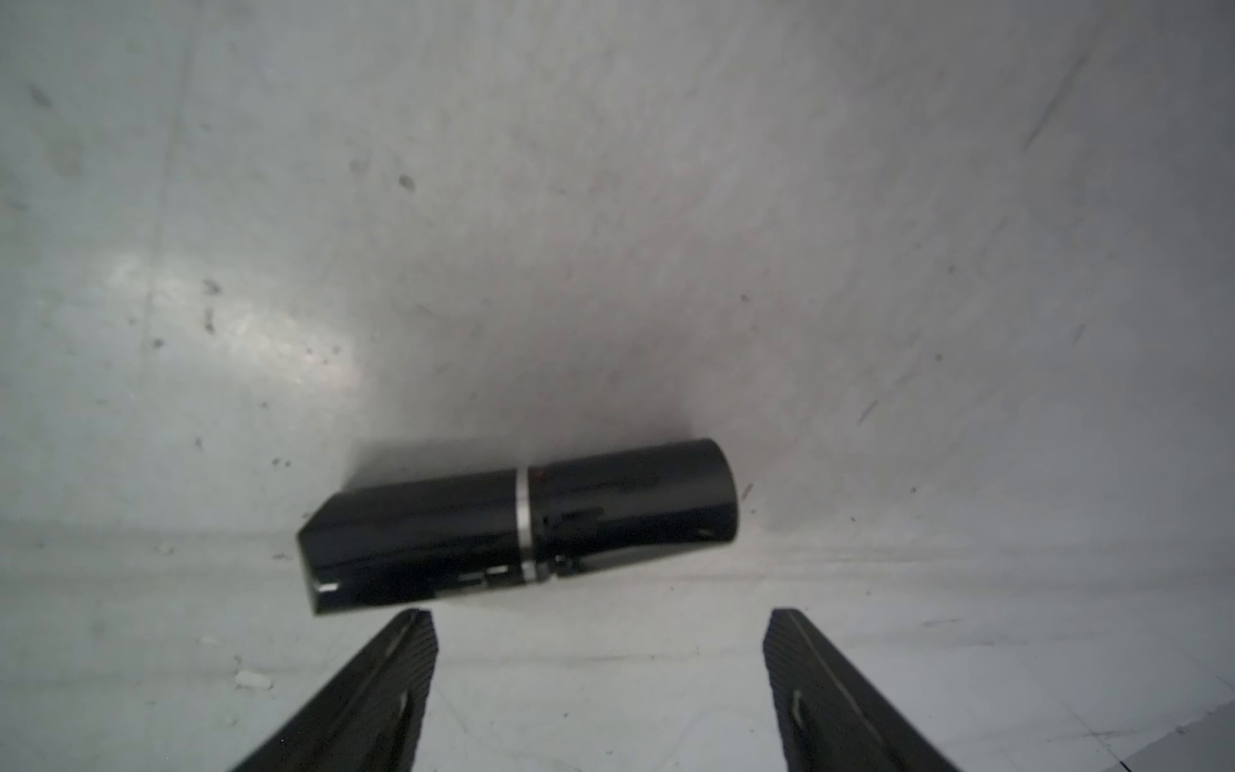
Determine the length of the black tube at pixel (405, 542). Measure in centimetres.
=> 7.9
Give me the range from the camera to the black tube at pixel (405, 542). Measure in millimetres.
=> 77
